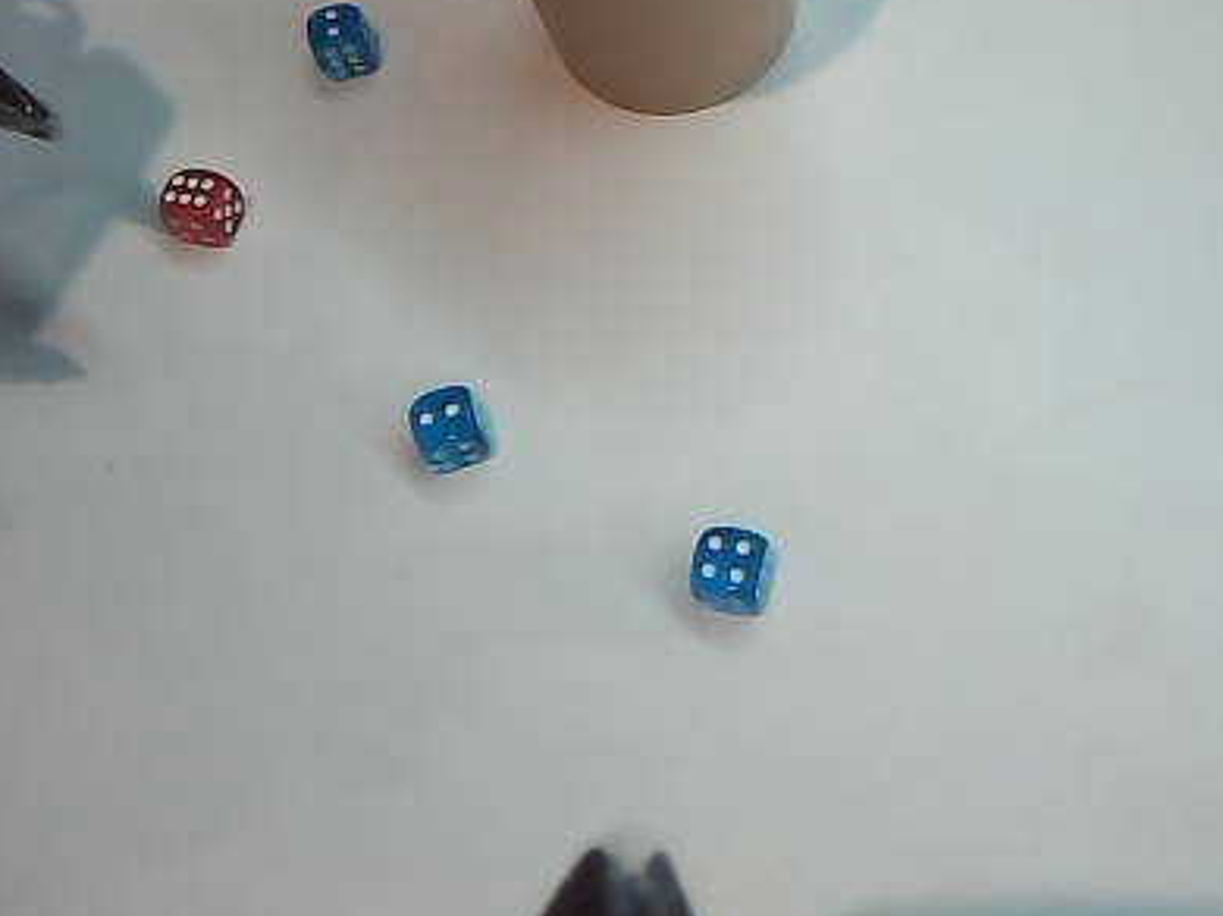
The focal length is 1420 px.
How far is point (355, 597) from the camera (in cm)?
25.3
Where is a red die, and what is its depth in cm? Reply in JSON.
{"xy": [199, 202], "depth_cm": 28.6}
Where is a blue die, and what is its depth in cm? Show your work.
Pixel: (735, 556)
Edges: (732, 528), (732, 613)
Size in pixels = 613 − 528 = 85 px
Physical size ≈ 1.4 cm
Depth = focal length × physical size / size in pixels = 1420 × 1.4 / 85 = 23.4 cm
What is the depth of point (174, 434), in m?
0.274
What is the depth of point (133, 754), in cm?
24.3
